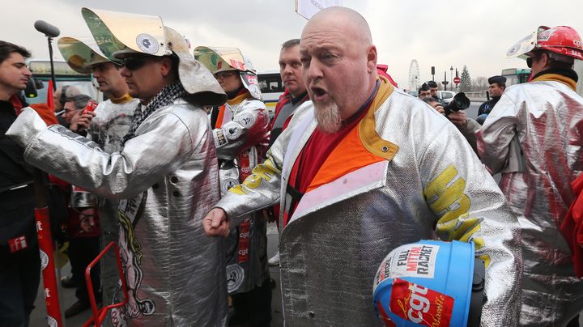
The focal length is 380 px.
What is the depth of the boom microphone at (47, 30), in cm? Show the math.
Edges: (34, 22), (59, 35)
Actual span parallel to the image plane ≈ 20.9 cm
Span in pixels = √((59 − 34)² + (35 − 22)²) = 28 px
Distance from the camera = focal length × actual span / span in pixels = 380 × 20.9 / 28 = 283.6 cm
